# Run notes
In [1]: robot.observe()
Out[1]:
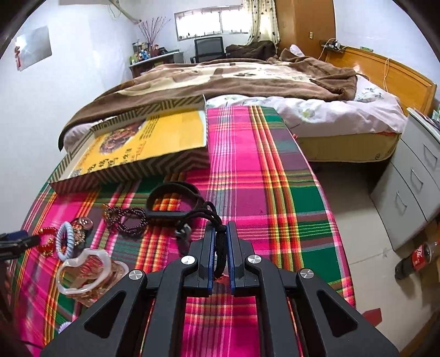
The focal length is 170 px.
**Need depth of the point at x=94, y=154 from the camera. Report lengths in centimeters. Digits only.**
30.0

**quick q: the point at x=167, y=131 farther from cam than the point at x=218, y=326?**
yes

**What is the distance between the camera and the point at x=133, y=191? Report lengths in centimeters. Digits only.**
21.1

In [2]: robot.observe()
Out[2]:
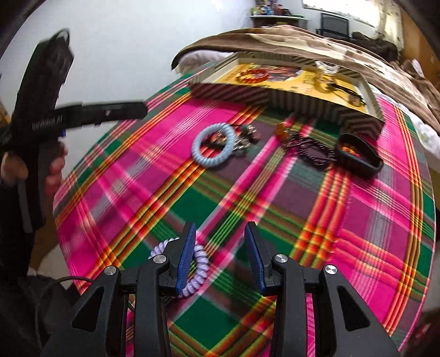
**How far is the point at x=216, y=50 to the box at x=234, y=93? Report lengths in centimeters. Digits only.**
58.8

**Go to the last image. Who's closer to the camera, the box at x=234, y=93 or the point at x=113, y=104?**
point at x=113, y=104

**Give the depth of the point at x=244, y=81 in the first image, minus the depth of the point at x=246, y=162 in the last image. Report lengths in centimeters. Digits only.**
56.3

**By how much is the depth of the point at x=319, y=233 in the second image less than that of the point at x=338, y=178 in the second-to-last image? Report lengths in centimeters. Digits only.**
69.3

